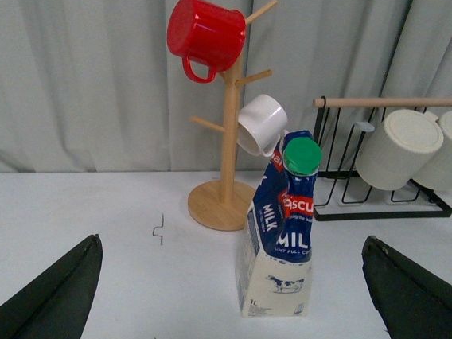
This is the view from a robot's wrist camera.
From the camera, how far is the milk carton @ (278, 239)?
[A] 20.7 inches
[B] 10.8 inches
B

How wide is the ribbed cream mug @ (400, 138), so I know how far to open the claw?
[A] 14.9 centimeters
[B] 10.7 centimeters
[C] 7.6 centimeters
C

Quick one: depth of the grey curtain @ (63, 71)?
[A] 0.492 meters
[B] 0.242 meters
A

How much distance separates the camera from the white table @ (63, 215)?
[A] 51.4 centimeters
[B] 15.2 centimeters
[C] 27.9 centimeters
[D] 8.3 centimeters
A

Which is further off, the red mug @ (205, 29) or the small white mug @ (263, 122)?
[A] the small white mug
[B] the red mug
A

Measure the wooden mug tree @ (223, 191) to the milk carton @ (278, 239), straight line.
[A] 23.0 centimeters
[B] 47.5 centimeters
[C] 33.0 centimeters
A

